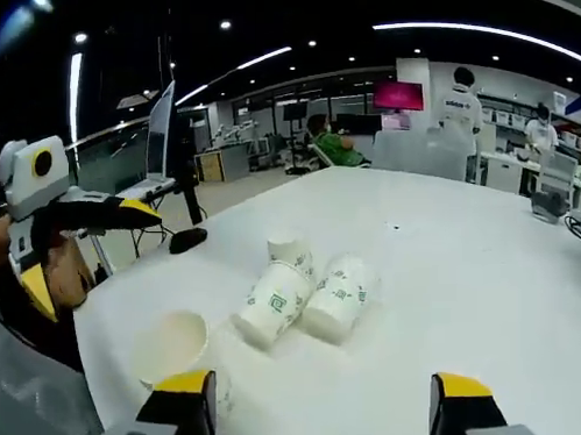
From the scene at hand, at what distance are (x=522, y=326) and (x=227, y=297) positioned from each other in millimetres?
432

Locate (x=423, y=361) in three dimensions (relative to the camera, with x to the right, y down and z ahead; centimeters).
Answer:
(13.7, 14.7, 19.5)

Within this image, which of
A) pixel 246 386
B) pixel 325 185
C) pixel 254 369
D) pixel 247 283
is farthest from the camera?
pixel 325 185

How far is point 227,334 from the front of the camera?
27.8cm

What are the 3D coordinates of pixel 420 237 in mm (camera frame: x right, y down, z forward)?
(261, 35, 443)

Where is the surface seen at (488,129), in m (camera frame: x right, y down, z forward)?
(2.108, -1.105, 1.937)

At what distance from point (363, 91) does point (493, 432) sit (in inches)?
224.75

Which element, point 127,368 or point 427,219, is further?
point 427,219

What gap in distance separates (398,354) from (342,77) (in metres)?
5.786

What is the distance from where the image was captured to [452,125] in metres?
1.737

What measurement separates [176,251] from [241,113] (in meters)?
6.036

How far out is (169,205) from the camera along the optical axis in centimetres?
393.0

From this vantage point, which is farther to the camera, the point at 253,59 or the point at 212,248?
the point at 253,59

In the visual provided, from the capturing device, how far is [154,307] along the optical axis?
0.346 metres

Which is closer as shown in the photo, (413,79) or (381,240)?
(381,240)

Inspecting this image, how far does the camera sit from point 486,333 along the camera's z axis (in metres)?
0.200

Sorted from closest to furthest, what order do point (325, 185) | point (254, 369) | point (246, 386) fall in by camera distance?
1. point (246, 386)
2. point (254, 369)
3. point (325, 185)

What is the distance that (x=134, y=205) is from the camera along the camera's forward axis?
20.9 centimetres

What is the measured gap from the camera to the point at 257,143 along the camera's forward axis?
17.320 feet

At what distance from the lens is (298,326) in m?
0.277

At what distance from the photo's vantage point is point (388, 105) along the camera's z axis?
2.496 m

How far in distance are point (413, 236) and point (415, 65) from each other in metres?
4.839

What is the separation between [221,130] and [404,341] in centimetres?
551.7
